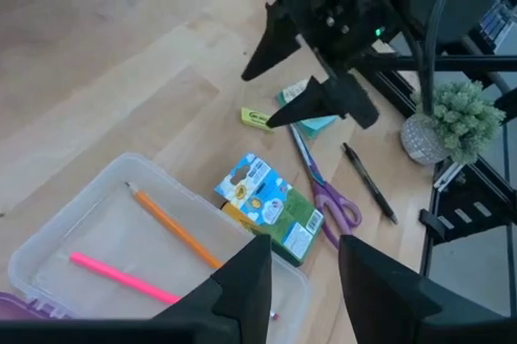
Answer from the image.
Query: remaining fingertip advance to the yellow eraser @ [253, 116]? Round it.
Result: ~34 centimeters
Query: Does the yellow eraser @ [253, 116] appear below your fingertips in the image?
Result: no
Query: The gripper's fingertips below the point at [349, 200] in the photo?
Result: yes
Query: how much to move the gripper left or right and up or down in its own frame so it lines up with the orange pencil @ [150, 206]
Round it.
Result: left: 12 centimeters, down: 6 centimeters
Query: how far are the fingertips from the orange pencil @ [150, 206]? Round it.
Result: ~23 centimeters
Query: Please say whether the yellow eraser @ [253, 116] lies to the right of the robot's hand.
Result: no
